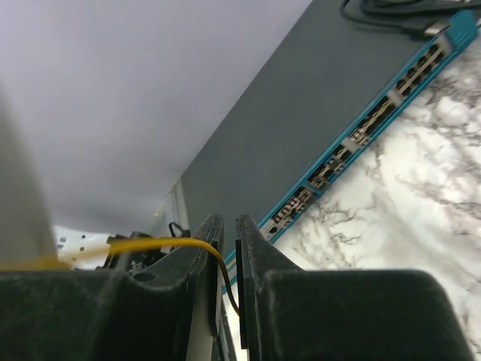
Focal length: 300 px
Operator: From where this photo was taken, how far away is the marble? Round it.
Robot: Around 11 inches
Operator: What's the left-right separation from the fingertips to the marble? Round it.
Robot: Right: 6 inches
